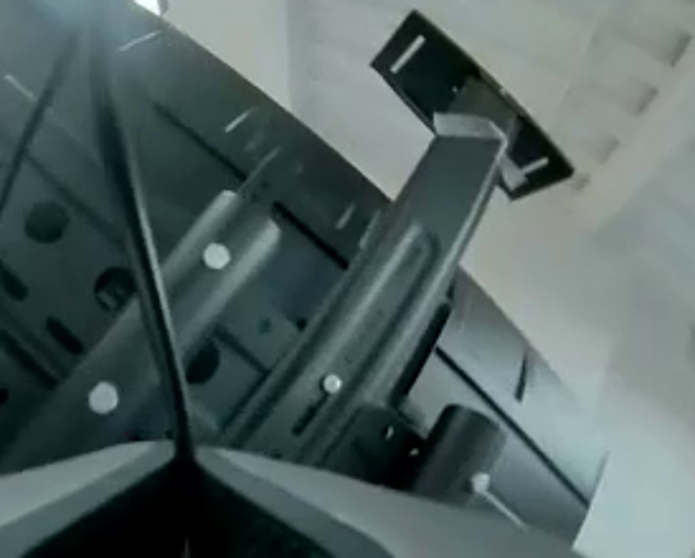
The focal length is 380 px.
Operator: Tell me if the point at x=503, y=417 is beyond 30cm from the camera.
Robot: yes
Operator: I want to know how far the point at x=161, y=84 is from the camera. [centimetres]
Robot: Around 34.4cm.
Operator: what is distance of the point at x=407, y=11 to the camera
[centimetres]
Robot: The camera is 146.2cm from the point at x=407, y=11.
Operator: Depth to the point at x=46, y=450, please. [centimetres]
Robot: The point at x=46, y=450 sits about 14.7cm away.
